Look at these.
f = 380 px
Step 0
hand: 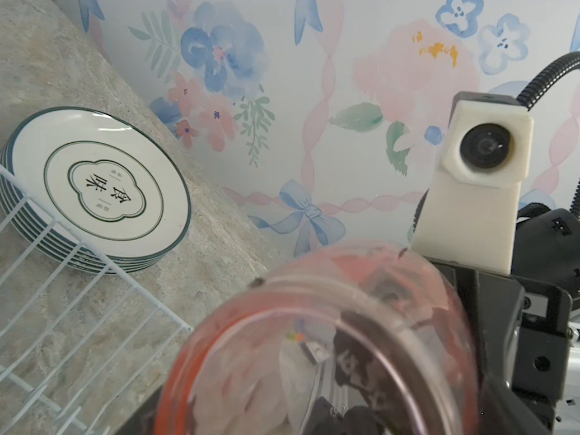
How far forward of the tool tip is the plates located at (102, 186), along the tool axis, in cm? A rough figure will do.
Approx. 34 cm.

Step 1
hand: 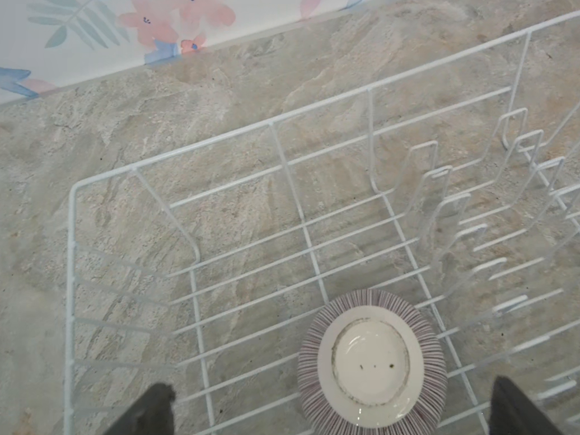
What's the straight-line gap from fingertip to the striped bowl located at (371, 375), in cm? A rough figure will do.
Approx. 16 cm.

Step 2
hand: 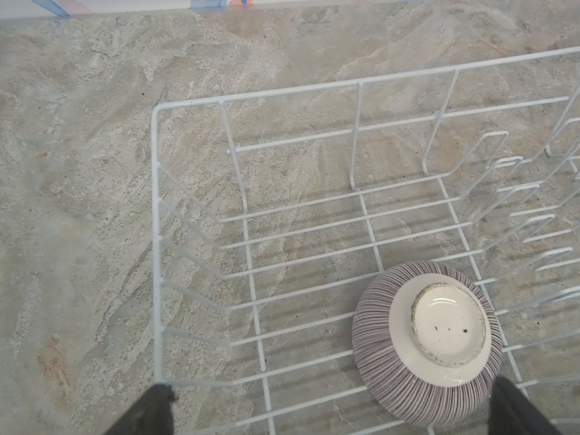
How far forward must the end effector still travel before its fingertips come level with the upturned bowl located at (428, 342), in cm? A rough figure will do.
Approx. 11 cm.

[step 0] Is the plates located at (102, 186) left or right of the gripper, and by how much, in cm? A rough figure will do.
Left 25 cm.

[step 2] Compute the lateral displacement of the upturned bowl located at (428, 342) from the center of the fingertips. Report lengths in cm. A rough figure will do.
Right 7 cm.

